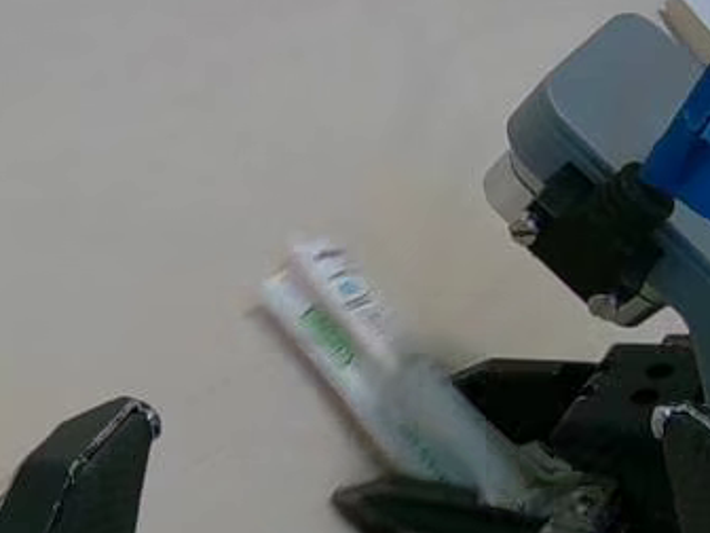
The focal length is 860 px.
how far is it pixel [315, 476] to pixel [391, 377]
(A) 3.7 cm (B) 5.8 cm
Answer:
A
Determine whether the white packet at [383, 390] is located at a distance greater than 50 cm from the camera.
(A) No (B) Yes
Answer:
A
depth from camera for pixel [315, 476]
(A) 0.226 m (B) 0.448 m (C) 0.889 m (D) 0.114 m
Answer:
A
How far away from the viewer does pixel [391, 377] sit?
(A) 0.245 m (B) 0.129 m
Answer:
A
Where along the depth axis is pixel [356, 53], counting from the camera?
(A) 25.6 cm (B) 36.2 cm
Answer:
B
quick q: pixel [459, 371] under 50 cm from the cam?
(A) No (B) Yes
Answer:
B
